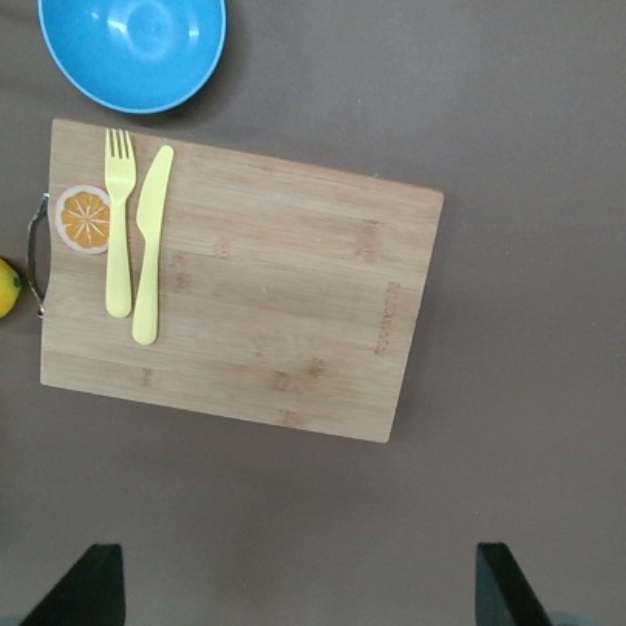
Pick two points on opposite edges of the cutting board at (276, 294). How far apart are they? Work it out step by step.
True span: about 32.1 cm
Edges: (52, 249), (414, 322)
Span in the image = sqrt((414 - 52)^2 + (322 - 249)^2) = 369 px
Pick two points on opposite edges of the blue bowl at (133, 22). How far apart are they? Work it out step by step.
True span: about 13.1 cm
Edges: (44, 32), (224, 32)
Span in the image = 224 - 44 = 180 px
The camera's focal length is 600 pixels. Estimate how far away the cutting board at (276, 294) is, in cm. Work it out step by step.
Distance = focal length * true span / span in the image = 600 * 32.1 / 369 = 52.2 cm
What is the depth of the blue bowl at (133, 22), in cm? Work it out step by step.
Distance = focal length * true span / span in the image = 600 * 13.1 / 180 = 43.7 cm
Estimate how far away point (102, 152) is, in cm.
49.2
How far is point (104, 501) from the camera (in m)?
0.60
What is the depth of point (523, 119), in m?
0.50
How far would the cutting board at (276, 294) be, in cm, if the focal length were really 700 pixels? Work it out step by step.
Distance = focal length * true span / span in the image = 700 * 32.1 / 369 = 60.9 cm
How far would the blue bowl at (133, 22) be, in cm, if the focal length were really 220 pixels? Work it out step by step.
Distance = focal length * true span / span in the image = 220 * 13.1 / 180 = 16.0 cm
